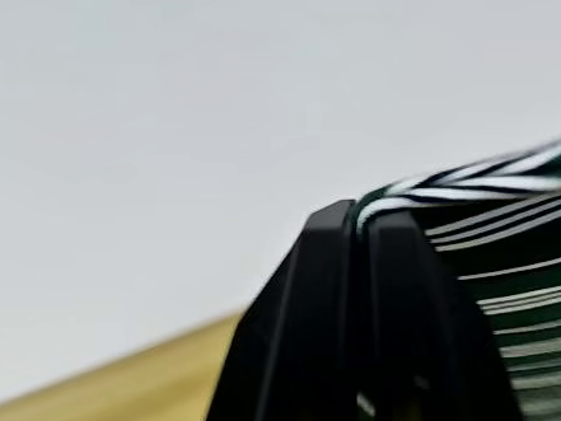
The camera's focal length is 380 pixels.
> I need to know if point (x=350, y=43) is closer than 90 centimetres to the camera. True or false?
true
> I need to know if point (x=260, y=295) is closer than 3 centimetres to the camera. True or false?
false
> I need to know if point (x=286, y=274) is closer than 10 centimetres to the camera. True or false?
true
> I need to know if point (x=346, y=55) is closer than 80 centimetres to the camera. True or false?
true
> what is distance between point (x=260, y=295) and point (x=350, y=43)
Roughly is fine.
Roughly 40 centimetres in a straight line.
